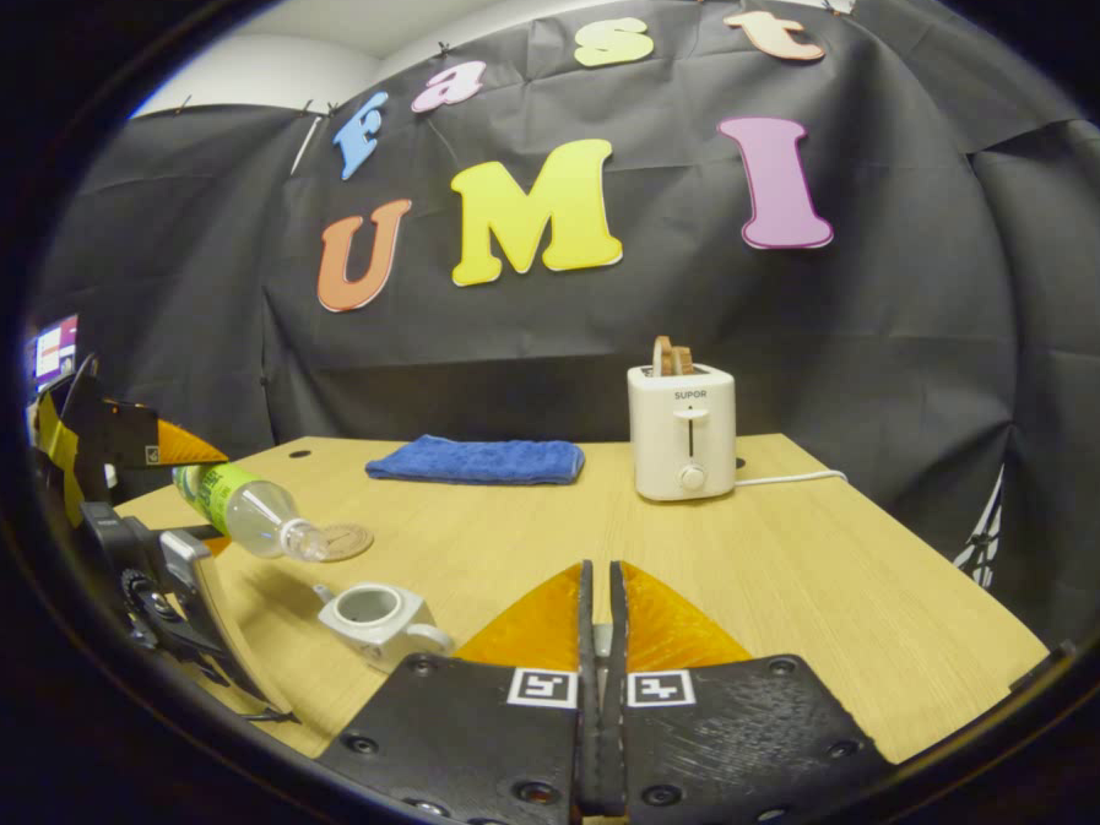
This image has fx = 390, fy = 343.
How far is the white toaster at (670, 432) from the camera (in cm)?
46.1
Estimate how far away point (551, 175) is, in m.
0.650
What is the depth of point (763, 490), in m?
0.454
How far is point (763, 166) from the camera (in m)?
0.515
